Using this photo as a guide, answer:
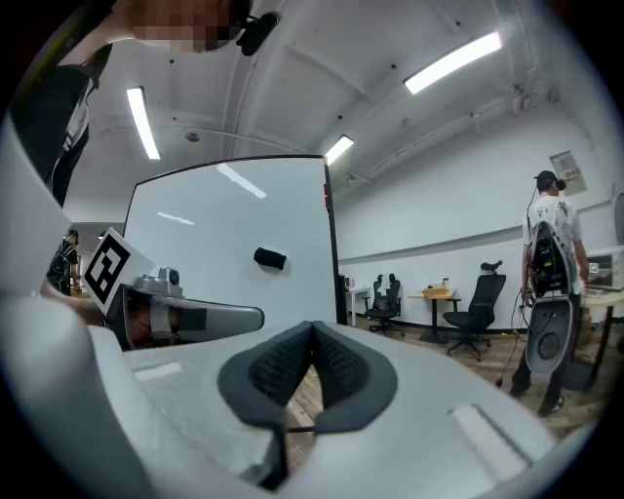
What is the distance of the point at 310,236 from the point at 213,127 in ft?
9.177

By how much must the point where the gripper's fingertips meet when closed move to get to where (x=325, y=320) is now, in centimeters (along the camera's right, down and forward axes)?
(5.1, 22.0, 43.4)

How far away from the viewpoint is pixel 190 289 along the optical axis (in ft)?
1.624

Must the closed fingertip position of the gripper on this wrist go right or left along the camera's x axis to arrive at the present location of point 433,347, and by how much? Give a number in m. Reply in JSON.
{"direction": "right", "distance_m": 1.607}

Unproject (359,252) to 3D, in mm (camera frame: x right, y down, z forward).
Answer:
(1053, 67, 3336)

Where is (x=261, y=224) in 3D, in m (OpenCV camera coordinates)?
(-0.211, -0.103, 0.575)

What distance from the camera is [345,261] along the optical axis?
3.780m

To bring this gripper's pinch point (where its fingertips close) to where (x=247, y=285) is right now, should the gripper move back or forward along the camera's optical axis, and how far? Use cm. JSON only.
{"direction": "forward", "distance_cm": 42.2}

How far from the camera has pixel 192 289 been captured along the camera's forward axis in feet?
1.628

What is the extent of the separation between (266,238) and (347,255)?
325.1 centimetres

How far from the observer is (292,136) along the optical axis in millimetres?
2219

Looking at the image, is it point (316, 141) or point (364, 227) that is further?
point (364, 227)

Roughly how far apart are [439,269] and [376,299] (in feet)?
3.902

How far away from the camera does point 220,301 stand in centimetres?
50.4

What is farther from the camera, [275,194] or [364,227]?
[364,227]

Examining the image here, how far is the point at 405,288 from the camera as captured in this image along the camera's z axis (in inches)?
94.93

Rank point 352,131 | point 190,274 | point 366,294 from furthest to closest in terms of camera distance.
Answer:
point 366,294 > point 352,131 > point 190,274

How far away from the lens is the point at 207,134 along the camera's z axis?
70.17 inches

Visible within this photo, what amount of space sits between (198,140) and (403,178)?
3.421 m

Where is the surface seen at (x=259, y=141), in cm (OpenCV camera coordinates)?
(-85.1, -170.9, 194.6)

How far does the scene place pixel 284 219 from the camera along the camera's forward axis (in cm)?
58.9

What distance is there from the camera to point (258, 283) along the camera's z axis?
0.536 metres

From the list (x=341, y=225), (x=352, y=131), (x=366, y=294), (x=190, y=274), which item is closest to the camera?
(x=190, y=274)

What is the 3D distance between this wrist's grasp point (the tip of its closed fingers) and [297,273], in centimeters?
45.9

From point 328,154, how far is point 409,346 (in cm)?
251.7

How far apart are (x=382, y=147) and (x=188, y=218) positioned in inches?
124.69

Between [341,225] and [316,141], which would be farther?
[341,225]
